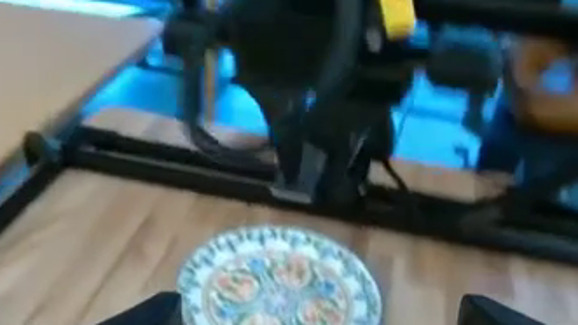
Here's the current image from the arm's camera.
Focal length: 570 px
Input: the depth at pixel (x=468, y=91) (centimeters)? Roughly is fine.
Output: Roughly 29 cm from the viewpoint.
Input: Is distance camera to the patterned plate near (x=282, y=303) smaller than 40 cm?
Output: No.
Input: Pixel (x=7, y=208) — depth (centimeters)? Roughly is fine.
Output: That's 65 cm.
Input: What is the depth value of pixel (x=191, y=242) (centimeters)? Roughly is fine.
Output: Around 65 cm.
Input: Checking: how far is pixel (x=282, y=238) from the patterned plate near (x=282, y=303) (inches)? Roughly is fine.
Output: Roughly 4 in.
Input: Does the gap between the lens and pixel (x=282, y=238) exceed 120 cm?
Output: No.
